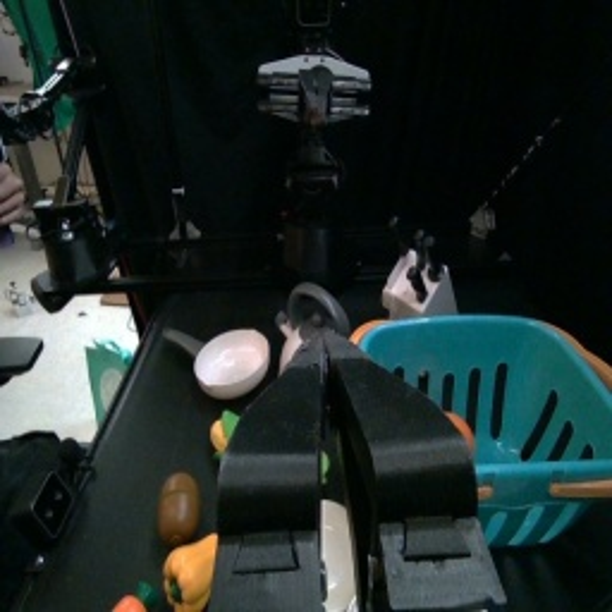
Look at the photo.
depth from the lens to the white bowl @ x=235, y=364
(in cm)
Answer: The camera is 60.6 centimetres from the white bowl @ x=235, y=364.
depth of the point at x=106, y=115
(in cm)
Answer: The camera is 83.8 centimetres from the point at x=106, y=115.
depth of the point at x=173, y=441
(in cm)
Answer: The camera is 52.3 centimetres from the point at x=173, y=441.
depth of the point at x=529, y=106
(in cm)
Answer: The camera is 76.2 centimetres from the point at x=529, y=106.
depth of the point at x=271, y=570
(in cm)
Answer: The camera is 6.8 centimetres from the point at x=271, y=570.
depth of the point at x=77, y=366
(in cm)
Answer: The camera is 170.3 centimetres from the point at x=77, y=366.
